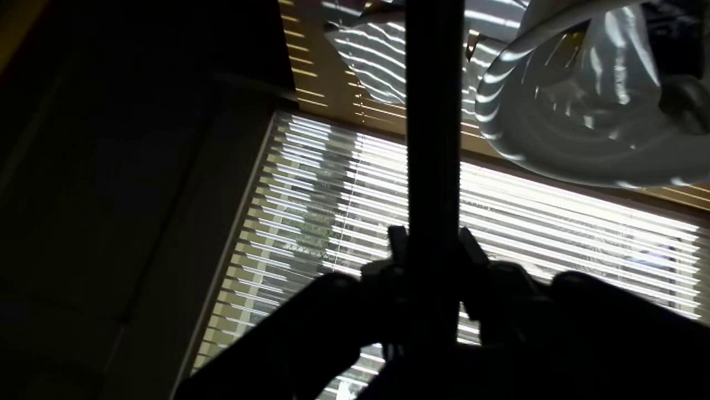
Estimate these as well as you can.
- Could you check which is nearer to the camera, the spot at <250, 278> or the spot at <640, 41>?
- the spot at <640, 41>
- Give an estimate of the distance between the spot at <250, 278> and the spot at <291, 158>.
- around 22.5 centimetres
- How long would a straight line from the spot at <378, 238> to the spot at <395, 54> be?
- around 31.0 centimetres
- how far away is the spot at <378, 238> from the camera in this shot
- around 71.4 centimetres
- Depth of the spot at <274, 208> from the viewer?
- around 73.0 centimetres
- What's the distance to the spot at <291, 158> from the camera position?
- around 74.5 centimetres
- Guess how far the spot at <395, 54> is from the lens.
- around 54.9 centimetres
